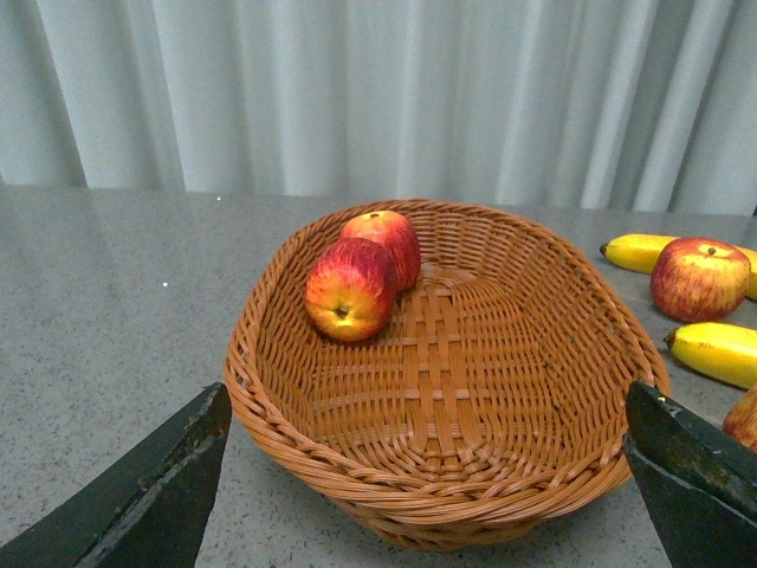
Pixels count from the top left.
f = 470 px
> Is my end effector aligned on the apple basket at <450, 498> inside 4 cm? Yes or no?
no
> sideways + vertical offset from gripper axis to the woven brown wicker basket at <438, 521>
right by 1.3 cm and down by 8.7 cm
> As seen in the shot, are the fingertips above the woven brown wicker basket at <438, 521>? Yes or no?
yes
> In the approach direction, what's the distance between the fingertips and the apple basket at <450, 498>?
about 3.5 cm
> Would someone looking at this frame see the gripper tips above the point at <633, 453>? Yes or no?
yes
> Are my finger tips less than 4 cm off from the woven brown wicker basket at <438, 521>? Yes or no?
no
